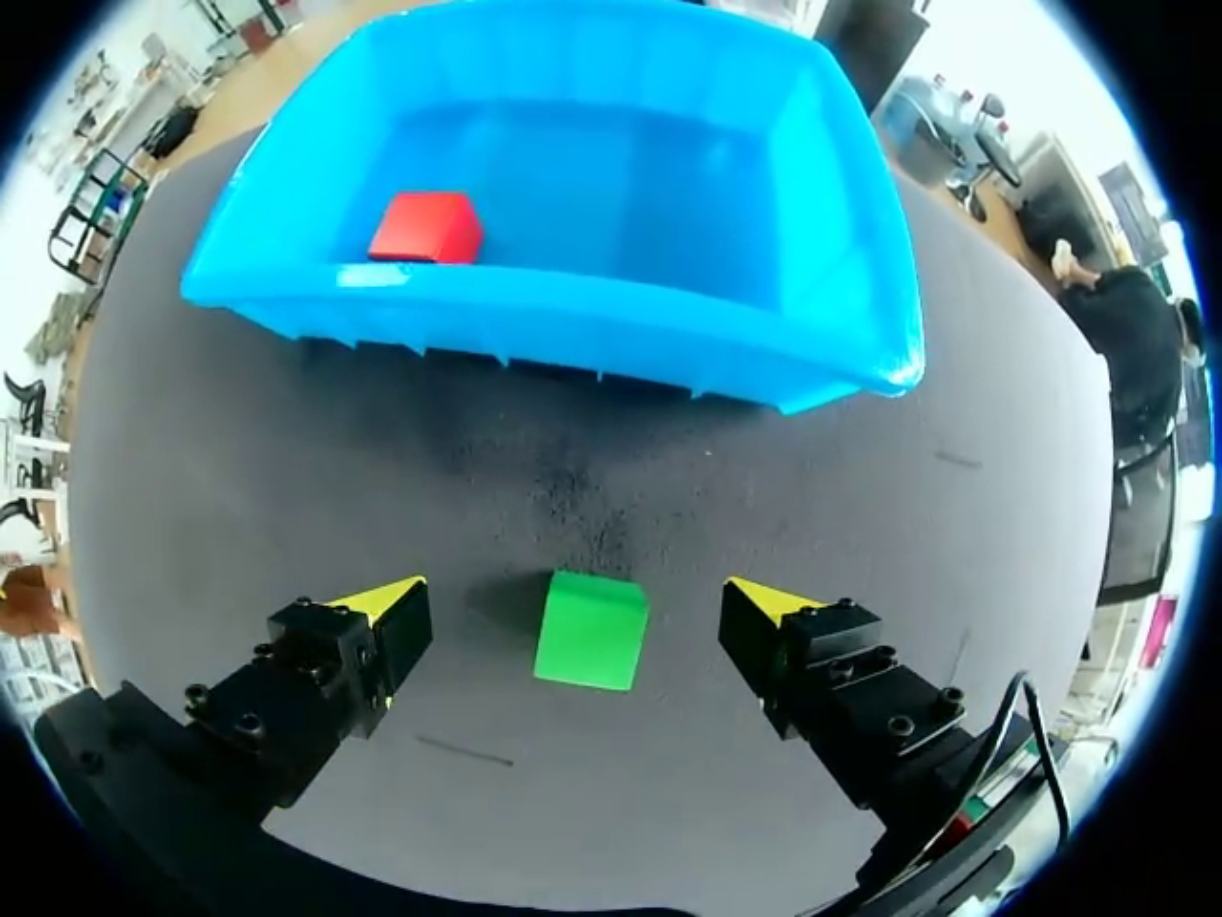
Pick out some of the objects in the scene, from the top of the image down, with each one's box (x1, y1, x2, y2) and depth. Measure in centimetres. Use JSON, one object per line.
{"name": "blue plastic bin", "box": [181, 0, 924, 413], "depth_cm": 15.0}
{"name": "red cube", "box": [369, 193, 483, 264], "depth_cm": 11.7}
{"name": "green cube", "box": [535, 571, 649, 692], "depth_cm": 10.8}

